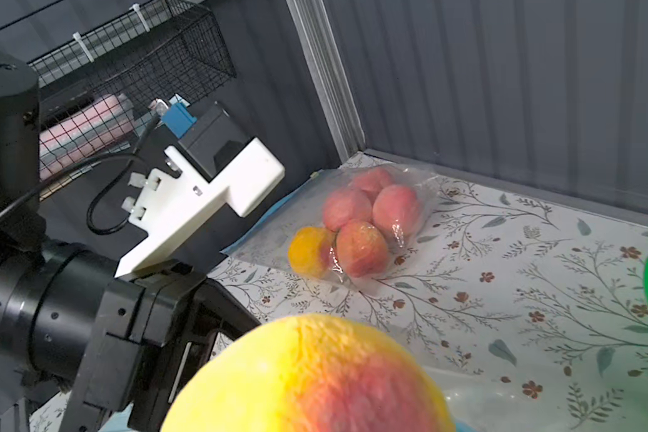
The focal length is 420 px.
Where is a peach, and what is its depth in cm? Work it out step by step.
Location: (348, 205)
Edges: (323, 214), (370, 200)
Size in the image = sqrt((370 - 323)^2 + (214 - 200)^2) = 49 px
Physical size ≈ 7.0 cm
Depth = focal length * physical size / size in the image = 420 * 7.0 / 49 = 60.0 cm
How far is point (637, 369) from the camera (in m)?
0.37
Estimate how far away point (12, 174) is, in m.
0.16
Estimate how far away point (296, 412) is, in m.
0.08
